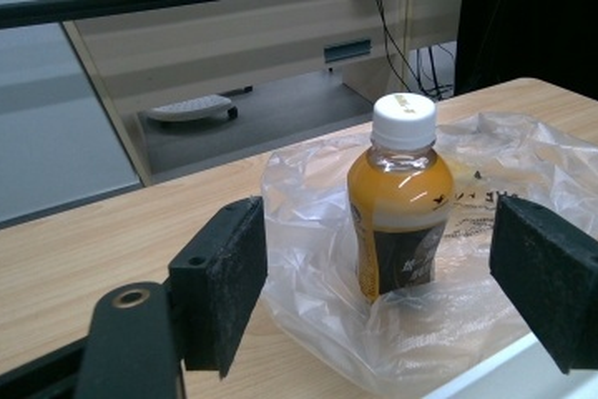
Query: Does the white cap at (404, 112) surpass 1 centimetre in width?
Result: yes
